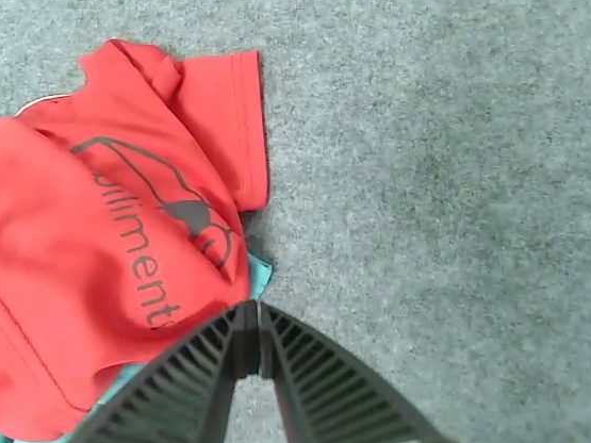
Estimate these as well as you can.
The straight-line distance between the loosely folded red printed shirt @ (85, 243) and the spot at (288, 299) is 11.4 cm.
The straight-line distance between the spot at (562, 67) and the spot at (189, 14) is 22.0 cm.
The straight-line distance between the spot at (304, 97) and the spot at (212, 306) is 13.5 cm.
The straight-line distance between the spot at (177, 214) and the spot at (194, 220) is 0.9 cm.
Of the spot at (189, 14) and the loosely folded red printed shirt @ (85, 243), the camera is farther from the spot at (189, 14).
From the camera's viewpoint, the closer of the spot at (194, 220) and the spot at (304, 97) is the spot at (194, 220).
The distance from the camera to the spot at (562, 67) is 28.1 cm.
